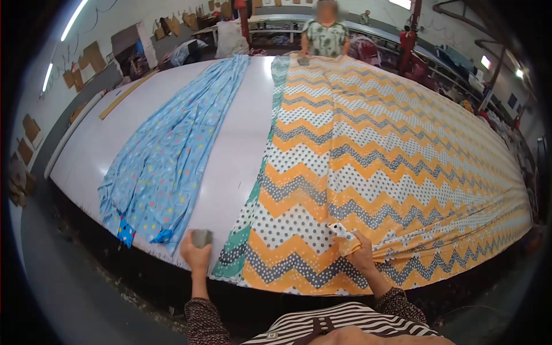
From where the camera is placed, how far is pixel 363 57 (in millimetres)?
2323

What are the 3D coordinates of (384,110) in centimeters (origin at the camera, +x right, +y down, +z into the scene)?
(68.0, -44.8, 93.2)

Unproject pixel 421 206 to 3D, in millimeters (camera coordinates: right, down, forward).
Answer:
(611, 116, 575)

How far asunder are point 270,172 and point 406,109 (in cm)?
109.3

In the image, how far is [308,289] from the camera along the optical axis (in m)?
0.46

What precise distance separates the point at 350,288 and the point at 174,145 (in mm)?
998

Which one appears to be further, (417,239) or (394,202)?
(394,202)

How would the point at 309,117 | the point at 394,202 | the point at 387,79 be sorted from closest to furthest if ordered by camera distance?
the point at 394,202 < the point at 309,117 < the point at 387,79

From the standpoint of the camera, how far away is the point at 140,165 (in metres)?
0.73

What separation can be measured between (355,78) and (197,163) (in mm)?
1193

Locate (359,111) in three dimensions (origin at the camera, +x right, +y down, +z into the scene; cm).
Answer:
(46.5, -39.6, 90.2)

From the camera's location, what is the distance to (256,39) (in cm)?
387.8

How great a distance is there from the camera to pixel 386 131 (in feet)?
2.70

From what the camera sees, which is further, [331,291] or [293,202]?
[293,202]

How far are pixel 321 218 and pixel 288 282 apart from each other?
0.24m

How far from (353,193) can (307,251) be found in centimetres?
26.9

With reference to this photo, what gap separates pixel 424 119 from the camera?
0.93 m

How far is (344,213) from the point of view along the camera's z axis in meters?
0.54

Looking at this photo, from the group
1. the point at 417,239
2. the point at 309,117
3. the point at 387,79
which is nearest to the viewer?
the point at 417,239

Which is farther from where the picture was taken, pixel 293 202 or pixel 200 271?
pixel 293 202

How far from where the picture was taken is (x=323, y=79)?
43.33 inches

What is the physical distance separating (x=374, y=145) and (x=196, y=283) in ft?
2.99

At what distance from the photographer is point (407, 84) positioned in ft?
3.64
